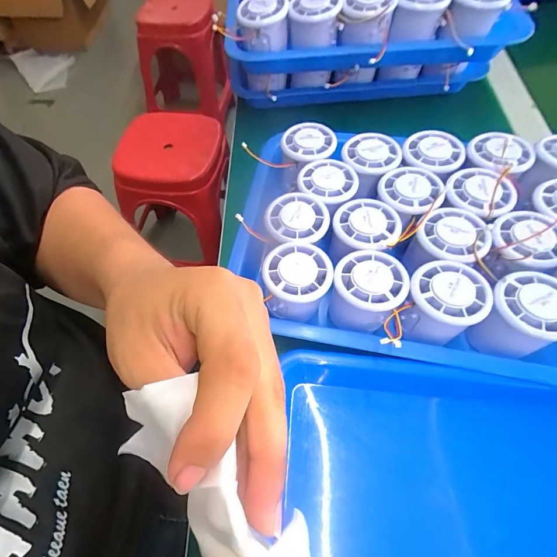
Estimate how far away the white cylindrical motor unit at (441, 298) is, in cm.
27.5
